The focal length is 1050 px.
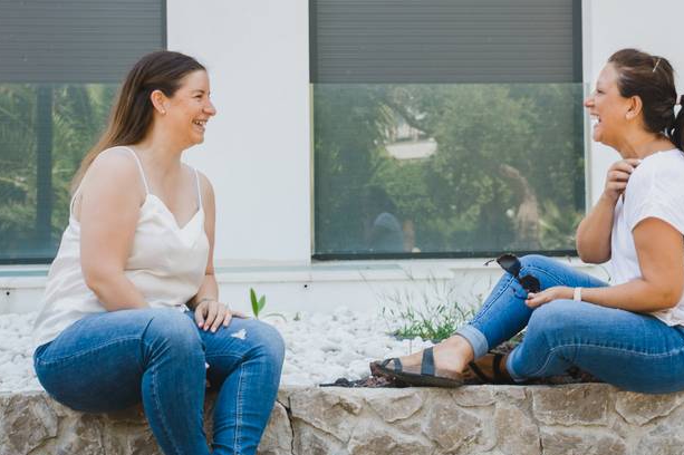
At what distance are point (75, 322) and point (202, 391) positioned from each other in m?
0.43

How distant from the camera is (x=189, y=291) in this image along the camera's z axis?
3.36 meters

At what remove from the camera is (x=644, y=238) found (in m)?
3.07

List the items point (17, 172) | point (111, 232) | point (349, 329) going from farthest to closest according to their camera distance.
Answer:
1. point (17, 172)
2. point (349, 329)
3. point (111, 232)

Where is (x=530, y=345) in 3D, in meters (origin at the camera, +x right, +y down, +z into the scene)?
(0.59, 0.37, 3.26)

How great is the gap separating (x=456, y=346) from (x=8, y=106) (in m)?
4.16

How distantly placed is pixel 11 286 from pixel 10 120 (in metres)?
1.15

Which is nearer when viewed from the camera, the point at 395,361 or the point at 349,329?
the point at 395,361

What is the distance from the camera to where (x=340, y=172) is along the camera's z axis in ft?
21.9

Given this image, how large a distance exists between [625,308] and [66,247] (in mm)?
1713

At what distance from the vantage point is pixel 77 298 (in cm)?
318

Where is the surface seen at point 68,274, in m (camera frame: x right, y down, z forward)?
(-0.82, 0.14, 3.20)

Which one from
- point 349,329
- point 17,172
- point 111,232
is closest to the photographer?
point 111,232

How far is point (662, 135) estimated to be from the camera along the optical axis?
10.9 ft

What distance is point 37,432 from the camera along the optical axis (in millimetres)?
3388

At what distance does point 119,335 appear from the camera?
3.00 meters

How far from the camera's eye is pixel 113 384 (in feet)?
10.1

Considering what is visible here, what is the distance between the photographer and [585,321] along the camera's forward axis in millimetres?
3151

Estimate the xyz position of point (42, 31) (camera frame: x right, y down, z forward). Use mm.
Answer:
(-1864, -1223, 6636)

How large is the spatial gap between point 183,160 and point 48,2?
1360 mm

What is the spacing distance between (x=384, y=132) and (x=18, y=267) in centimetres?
241

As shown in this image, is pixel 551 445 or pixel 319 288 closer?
pixel 551 445

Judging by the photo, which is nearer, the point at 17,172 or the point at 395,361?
the point at 395,361
